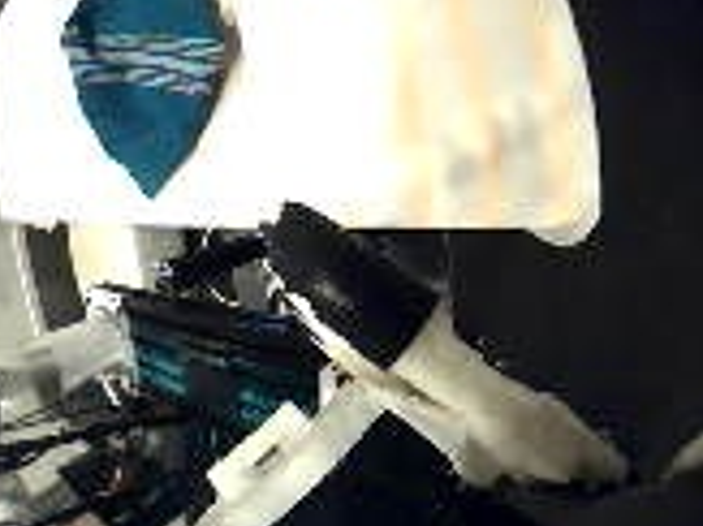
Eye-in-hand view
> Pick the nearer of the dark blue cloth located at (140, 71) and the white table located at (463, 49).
the white table
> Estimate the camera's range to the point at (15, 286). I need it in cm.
approx. 188.9 centimetres
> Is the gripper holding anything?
No, nothing visible
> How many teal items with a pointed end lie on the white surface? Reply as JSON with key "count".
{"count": 1}
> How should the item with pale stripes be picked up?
Pinch it gently near the middle and lift
